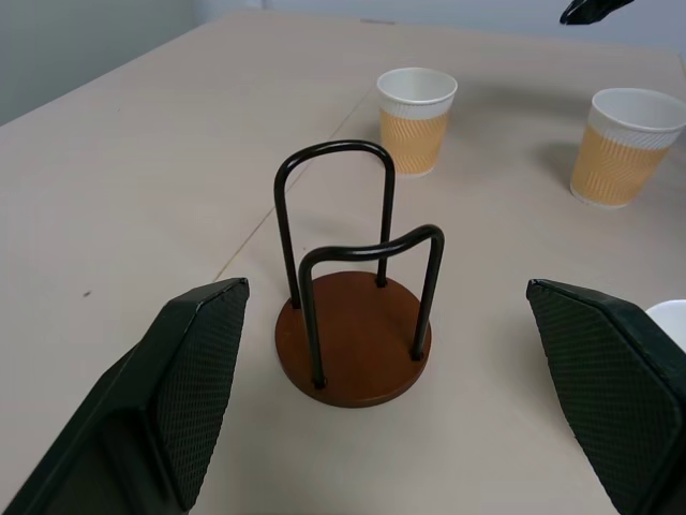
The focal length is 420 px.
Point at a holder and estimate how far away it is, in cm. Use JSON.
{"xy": [370, 343], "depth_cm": 27.5}
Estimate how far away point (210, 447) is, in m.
0.078
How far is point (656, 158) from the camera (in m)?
0.327
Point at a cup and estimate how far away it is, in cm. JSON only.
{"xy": [405, 109], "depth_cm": 35.7}
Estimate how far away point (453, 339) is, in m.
0.283
